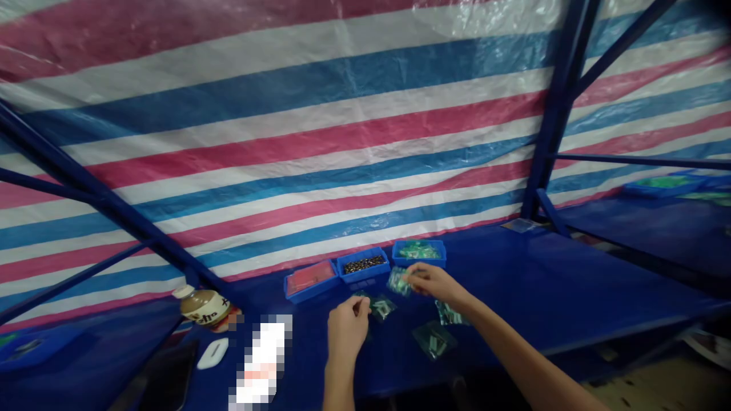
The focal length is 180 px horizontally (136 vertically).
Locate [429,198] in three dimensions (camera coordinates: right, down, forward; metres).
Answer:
(0.228, -0.039, 0.633)

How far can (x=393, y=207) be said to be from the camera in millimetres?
649

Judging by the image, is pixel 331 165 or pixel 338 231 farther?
pixel 338 231

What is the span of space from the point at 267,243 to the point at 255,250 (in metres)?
0.06

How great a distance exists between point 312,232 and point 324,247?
87mm

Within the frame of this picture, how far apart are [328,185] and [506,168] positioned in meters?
0.56

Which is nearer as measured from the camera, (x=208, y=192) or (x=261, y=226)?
(x=208, y=192)

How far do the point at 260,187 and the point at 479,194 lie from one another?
714mm

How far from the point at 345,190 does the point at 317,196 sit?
9.1 centimetres

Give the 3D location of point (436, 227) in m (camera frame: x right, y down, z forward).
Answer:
(0.264, 0.099, 0.655)

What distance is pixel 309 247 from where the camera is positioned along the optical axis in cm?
65.9

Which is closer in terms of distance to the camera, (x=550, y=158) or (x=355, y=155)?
(x=355, y=155)

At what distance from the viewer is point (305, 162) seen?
471 mm

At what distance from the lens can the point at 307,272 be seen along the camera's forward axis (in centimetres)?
53.1

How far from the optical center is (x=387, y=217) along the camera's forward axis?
65.9cm

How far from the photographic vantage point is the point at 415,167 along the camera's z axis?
0.53 meters

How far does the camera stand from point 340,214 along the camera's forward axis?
642mm

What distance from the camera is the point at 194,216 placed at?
1.715 ft

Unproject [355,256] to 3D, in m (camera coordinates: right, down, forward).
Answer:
(-0.031, 0.214, 0.581)

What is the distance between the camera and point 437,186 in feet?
1.98

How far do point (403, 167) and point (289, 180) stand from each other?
0.34m
